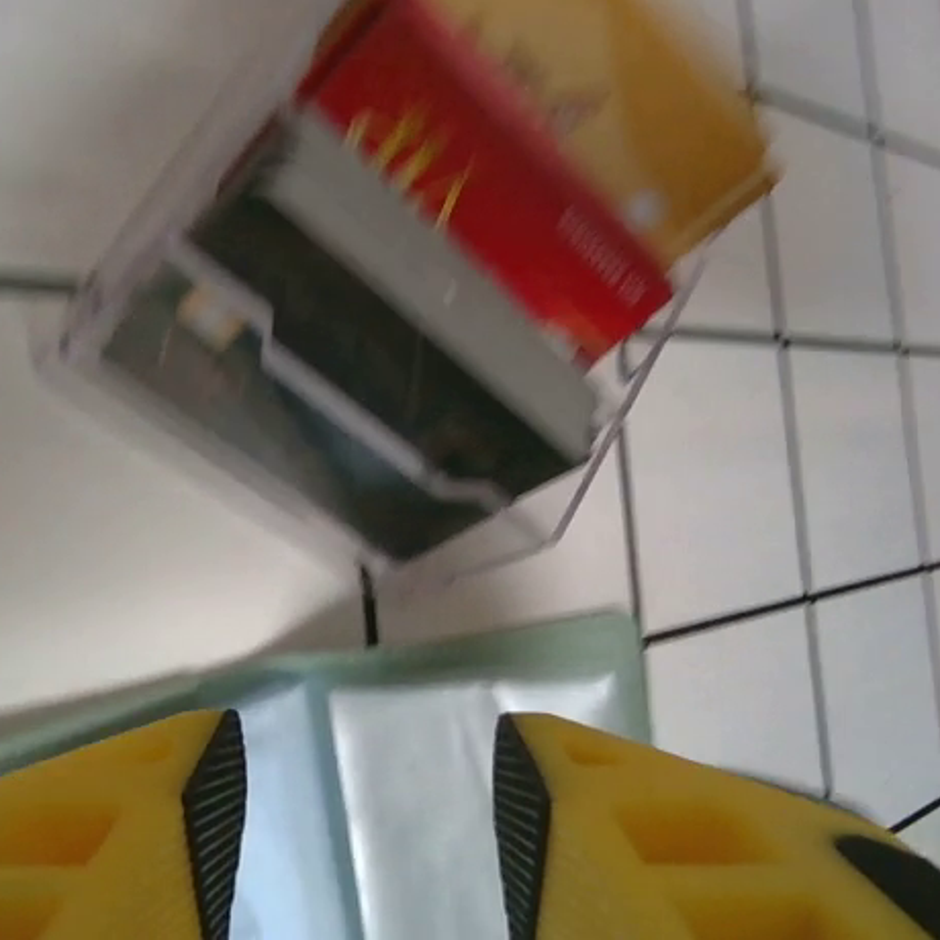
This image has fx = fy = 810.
Q: If the gripper stays where it is, which is farther from its fingertips, the red card at pixel (495, 154) or the box at pixel (178, 348)? Return JSON.
A: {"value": "red card"}
Q: As pictured, are the gripper fingers to the left or the right of the yellow card at pixel (618, 52)? Return JSON.
A: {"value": "left"}
Q: On the screen, to get to the pale grey card at pixel (424, 307), which vertical direction does the yellow card at pixel (618, 52) need to take? Return JSON.
A: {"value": "down"}
Q: If the card holder at pixel (342, 379) were picked up and set down at the box at pixel (178, 348), which way would it have moved across the image: left or right? Return JSON.
A: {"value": "left"}
